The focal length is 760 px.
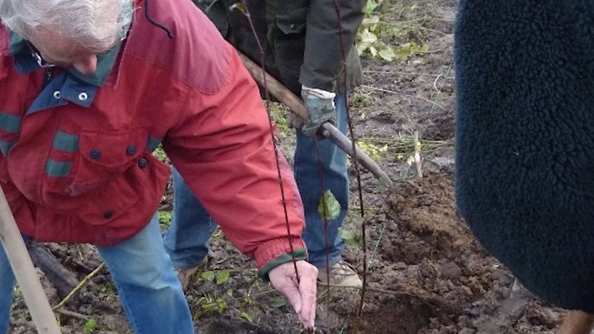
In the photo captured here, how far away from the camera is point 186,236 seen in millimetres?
3111

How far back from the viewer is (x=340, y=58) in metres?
2.61

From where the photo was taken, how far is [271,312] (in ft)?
10.2

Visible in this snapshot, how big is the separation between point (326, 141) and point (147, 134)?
1.09 meters

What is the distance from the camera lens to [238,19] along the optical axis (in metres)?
2.67

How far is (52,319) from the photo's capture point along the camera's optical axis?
5.83 ft

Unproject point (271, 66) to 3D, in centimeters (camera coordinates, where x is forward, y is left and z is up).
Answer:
(284, 9, 37)

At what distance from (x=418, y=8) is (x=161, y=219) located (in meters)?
3.19

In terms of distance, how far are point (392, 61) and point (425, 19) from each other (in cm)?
72

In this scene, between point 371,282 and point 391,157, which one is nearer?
point 371,282

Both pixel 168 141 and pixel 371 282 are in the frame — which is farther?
pixel 371 282

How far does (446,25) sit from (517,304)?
318 centimetres

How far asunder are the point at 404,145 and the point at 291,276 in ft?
8.09

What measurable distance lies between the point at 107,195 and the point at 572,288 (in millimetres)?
1290

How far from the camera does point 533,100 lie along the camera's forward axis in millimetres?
1152

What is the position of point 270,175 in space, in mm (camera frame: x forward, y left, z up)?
(1931, 67, -21)

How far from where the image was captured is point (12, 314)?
3010 millimetres

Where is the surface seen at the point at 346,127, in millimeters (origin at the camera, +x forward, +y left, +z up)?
(3226, -207, 167)

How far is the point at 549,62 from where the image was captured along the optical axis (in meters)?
1.12

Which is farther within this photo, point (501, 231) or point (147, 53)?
point (147, 53)

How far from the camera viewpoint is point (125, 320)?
9.88ft

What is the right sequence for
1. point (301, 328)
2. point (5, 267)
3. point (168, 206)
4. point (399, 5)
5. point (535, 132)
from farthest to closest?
point (399, 5)
point (168, 206)
point (301, 328)
point (5, 267)
point (535, 132)

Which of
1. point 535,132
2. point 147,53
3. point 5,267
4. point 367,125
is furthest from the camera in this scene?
point 367,125
